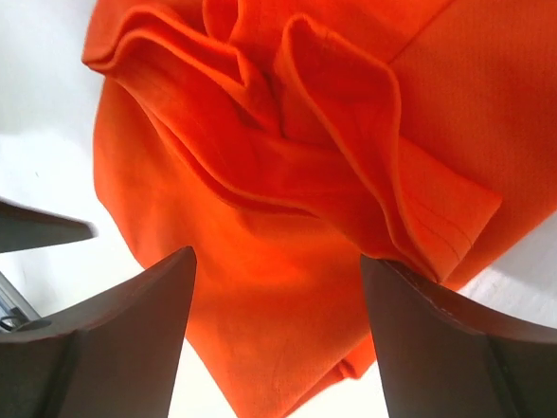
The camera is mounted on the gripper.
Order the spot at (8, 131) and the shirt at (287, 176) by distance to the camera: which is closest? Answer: The shirt at (287, 176)
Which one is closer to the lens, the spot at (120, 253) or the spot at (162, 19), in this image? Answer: The spot at (162, 19)
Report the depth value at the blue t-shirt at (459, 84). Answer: No blue t-shirt in this image
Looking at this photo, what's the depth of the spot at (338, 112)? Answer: 133mm
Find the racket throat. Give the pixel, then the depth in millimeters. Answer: Not in this picture
